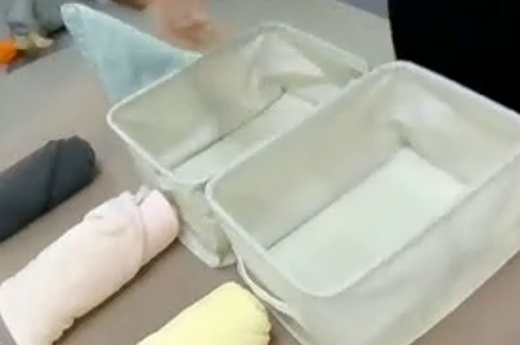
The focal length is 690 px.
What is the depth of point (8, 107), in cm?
322.5
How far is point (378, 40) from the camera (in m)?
2.559
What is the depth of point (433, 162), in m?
0.784
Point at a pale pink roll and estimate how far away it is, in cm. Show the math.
Position in the image: (97, 256)
Opposite edges: (61, 237), (110, 294)
Apparent size = √((110 − 61)² + (294 − 237)²) = 75 px
Actual size ≈ 8.9 cm
Distance = focal length × actual size ÷ apparent size = 690 × 8.9 ÷ 75 = 81.9 cm
